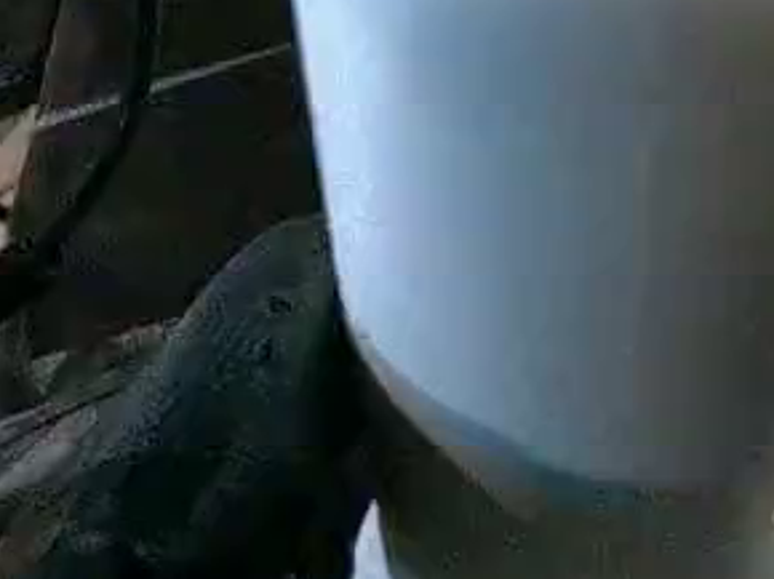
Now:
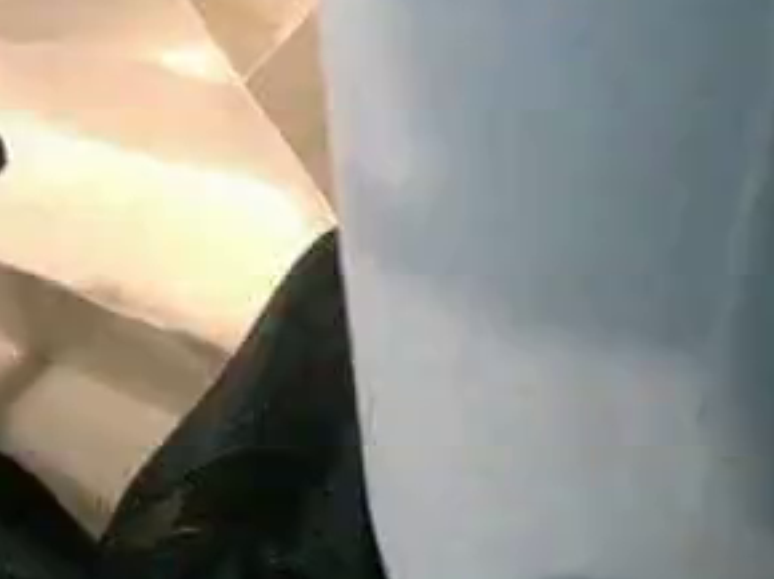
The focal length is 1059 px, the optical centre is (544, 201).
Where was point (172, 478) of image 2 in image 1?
on the gripper
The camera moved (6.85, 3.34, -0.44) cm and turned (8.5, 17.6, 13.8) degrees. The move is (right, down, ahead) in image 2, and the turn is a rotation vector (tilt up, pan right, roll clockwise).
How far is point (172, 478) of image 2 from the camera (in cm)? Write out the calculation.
Match in image 1: it moves with the camera, so can't triangulate
Depth by eye ≈ 7.2 cm
